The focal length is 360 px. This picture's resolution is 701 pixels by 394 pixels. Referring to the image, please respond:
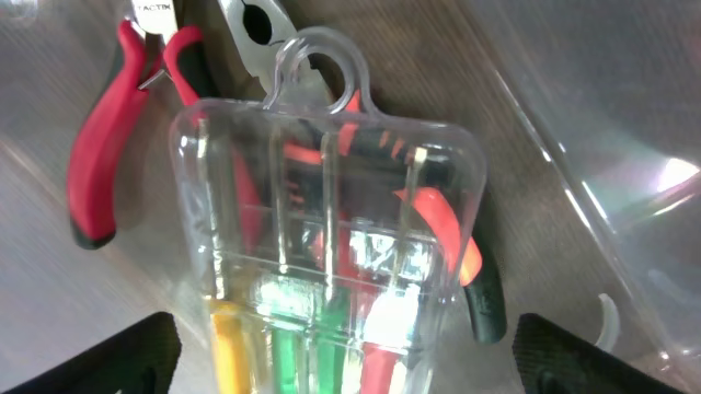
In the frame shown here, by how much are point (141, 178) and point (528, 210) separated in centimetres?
14.1

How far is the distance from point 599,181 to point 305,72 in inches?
3.78

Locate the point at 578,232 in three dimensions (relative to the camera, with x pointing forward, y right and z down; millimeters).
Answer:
(117, 77, 12)

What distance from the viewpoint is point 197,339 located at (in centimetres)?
16.6

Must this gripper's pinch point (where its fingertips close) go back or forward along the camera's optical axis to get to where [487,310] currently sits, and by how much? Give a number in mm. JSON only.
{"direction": "forward", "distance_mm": 21}

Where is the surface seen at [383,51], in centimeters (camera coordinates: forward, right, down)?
(10.5, 1.1, -4.3)

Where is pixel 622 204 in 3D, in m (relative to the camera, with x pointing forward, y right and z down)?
(0.111, 0.087, 0.003)

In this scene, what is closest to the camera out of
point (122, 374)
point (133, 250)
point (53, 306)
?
point (122, 374)

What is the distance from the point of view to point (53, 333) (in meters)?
0.181

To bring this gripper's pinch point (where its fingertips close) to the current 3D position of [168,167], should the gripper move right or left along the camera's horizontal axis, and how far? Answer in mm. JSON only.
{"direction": "left", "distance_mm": 67}

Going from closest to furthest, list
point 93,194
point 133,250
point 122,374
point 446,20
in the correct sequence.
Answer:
1. point 122,374
2. point 446,20
3. point 93,194
4. point 133,250

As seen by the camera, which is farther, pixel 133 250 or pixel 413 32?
pixel 133 250

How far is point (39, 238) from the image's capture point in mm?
157

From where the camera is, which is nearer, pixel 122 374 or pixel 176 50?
pixel 122 374

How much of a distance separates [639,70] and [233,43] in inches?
4.52

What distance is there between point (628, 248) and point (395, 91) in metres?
0.093

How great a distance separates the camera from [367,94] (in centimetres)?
10.6

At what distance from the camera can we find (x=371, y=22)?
0.103 meters

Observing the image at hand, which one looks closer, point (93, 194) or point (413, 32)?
point (413, 32)

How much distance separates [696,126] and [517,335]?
0.079 m

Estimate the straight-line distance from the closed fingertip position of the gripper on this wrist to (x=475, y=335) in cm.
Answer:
5.2

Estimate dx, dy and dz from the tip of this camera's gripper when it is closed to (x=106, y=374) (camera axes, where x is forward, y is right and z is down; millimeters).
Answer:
(-30, -44, -2)

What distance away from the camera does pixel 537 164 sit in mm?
111

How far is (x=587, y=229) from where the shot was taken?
116mm

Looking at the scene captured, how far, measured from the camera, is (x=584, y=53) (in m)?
0.097

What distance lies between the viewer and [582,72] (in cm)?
9.9
